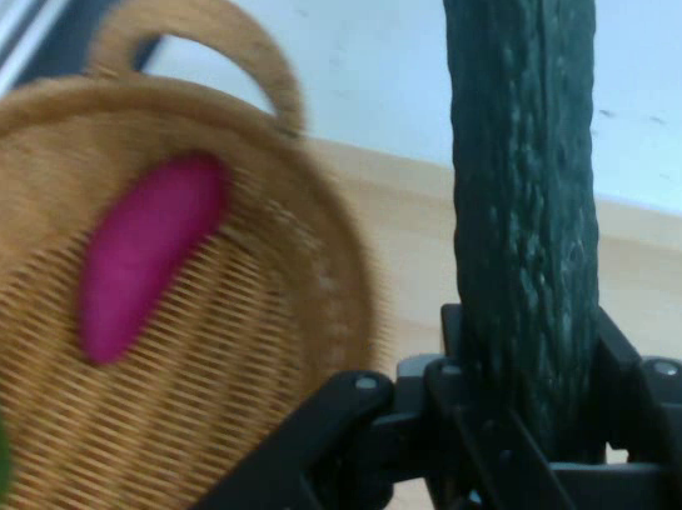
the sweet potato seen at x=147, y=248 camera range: 36.0 cm
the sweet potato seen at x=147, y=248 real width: 4.3 cm
